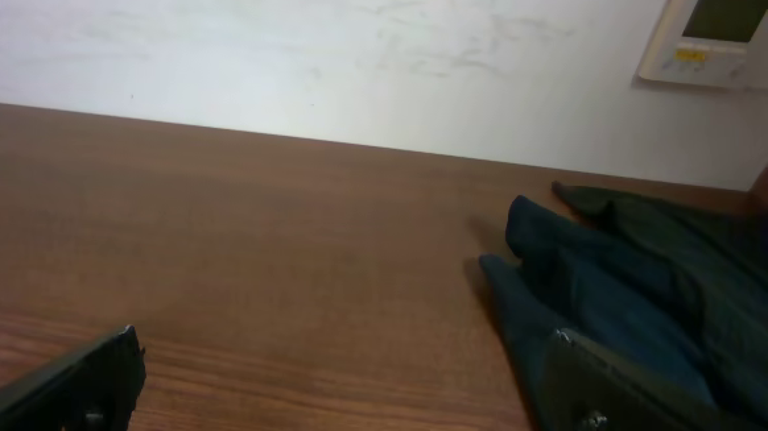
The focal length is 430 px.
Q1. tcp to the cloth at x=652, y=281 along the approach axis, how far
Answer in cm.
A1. 19.5 cm

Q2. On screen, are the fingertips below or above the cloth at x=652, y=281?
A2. Below

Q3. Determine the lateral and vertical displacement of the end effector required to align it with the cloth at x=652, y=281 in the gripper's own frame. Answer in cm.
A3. Right 23.4 cm, then down 12.4 cm

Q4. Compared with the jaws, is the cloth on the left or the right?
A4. Right

